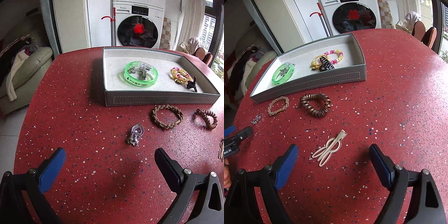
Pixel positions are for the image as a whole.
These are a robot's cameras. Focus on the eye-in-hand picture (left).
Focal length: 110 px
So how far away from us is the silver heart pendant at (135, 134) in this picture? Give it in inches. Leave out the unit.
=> 5.5
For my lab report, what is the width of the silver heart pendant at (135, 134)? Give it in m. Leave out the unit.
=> 0.017
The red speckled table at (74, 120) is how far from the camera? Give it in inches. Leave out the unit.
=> 6.5
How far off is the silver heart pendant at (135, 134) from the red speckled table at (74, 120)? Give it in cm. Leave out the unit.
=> 9.6
